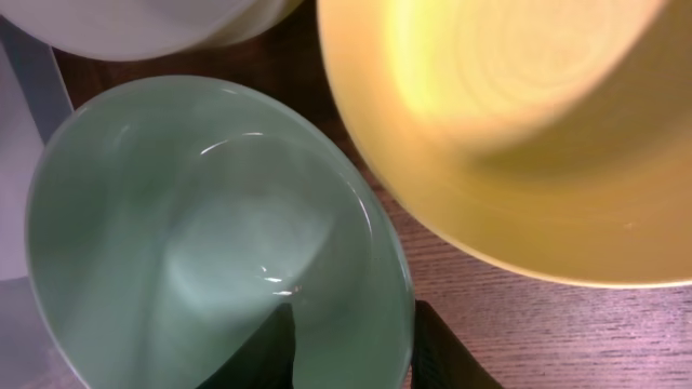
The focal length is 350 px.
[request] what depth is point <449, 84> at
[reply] 11.4 centimetres.
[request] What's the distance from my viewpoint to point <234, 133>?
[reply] 12.4 centimetres.
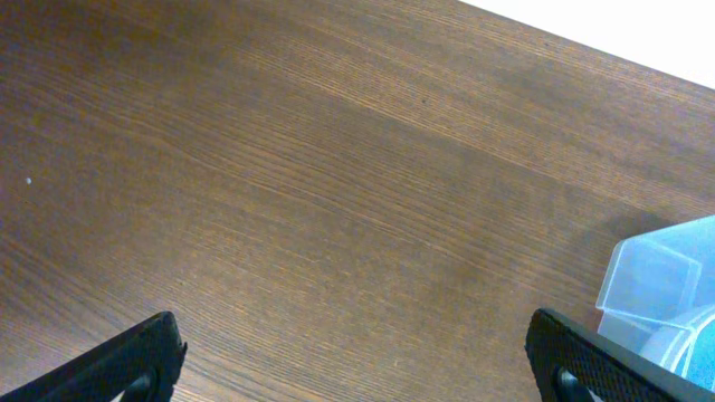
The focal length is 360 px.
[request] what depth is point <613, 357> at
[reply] 6.7 centimetres.
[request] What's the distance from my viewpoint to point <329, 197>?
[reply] 32.2 centimetres.
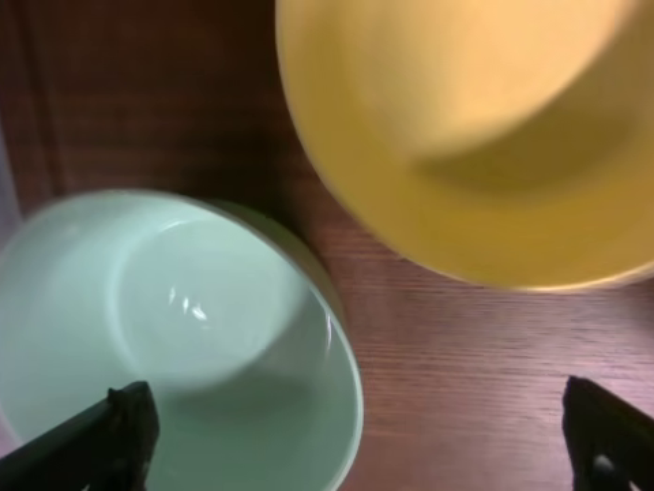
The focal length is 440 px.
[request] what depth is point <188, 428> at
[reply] 18.3 centimetres.
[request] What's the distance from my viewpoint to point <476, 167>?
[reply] 14.2 centimetres.
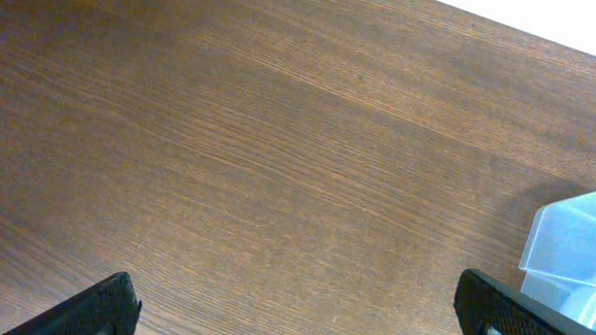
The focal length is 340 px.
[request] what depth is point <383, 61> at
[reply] 34.8 centimetres.
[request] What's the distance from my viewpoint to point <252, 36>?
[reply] 35.2 centimetres.
